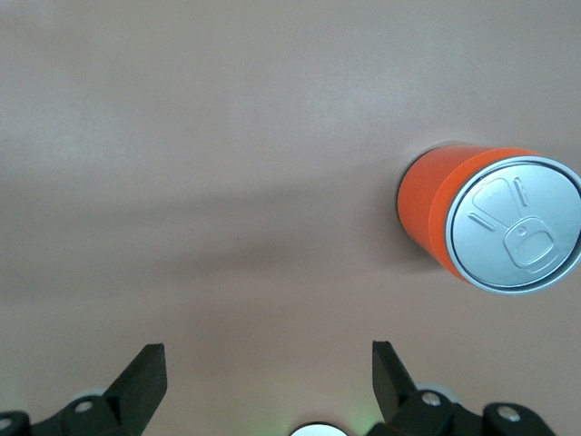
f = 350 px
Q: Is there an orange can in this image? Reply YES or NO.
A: YES
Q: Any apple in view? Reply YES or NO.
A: NO
